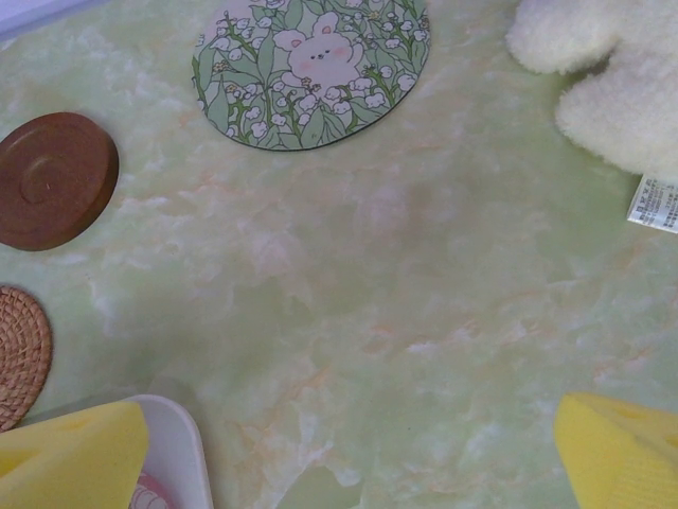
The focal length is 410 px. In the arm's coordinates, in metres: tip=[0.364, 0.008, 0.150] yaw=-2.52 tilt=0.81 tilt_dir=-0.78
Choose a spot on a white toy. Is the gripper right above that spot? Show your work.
White toy: pixel (614, 74)
Spot straight below the gripper: (395, 411)
Gap right in the picture ≈ 0.128 m
Gap up in the picture ≈ 0.161 m
Picture right, in the arm's axes = (cos(yaw), sin(yaw)) = (cos(-2.52), sin(-2.52)) = (-0.813, -0.582)
Picture up, in the arm's axes = (-sin(yaw), cos(yaw)) = (0.582, -0.813)
Move = gap right × picture right + gap up × picture up = 0.128 × (-0.813, -0.582) + 0.161 × (0.582, -0.813) = (-0.010, -0.205) m
New position = tip + move = (0.364, 0.008) + (-0.010, -0.205) = (0.354, -0.197) m
Distance to move = √((-0.010)² + (-0.205)²) = 0.205 m
Lined up (within 0.02 m)? 0.205 ≥ 0.02, so no
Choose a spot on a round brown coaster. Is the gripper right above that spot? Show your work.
Round brown coaster: pixel (53, 179)
Spot straight below the gripper: (395, 411)
Gap right in the picture ≈ -0.237 m
Gap up in the picture ≈ 0.164 m
Picture right, in the arm's axes = (cos(yaw), sin(yaw)) = (cos(-2.52), sin(-2.52)) = (-0.813, -0.582)
Picture up, in the arm's axes = (-sin(yaw), cos(yaw)) = (0.582, -0.813)
Move = gap right × picture right + gap up × picture up = -0.237 × (-0.813, -0.582) + 0.164 × (0.582, -0.813) = (0.288, 0.005) m
New position = tip + move = (0.364, 0.008) + (0.288, 0.005) = (0.652, 0.013) m
Distance to move = √(0.288² + 0.005²) = 0.288 m
Lined up (within 0.02 m)? 0.288 ≥ 0.02, so no
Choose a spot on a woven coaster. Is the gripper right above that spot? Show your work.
Woven coaster: pixel (16, 354)
Spot straight below the gripper: (395, 411)
Gap right in the picture ≈ -0.240 m
Gap up in the picture ≈ 0.039 m
Picture right, in the arm's axes = (cos(yaw), sin(yaw)) = (cos(-2.52), sin(-2.52)) = (-0.813, -0.582)
Picture up, in the arm's axes = (-sin(yaw), cos(yaw)) = (0.582, -0.813)
Move = gap right × picture right + gap up × picture up = -0.240 × (-0.813, -0.582) + 0.039 × (0.582, -0.813) = (0.218, 0.108) m
New position = tip + move = (0.364, 0.008) + (0.218, 0.108) = (0.582, 0.116) m
Distance to move = √(0.218² + 0.108²) = 0.243 m
Lined up (within 0.02 m)? 0.243 ≥ 0.02, so no
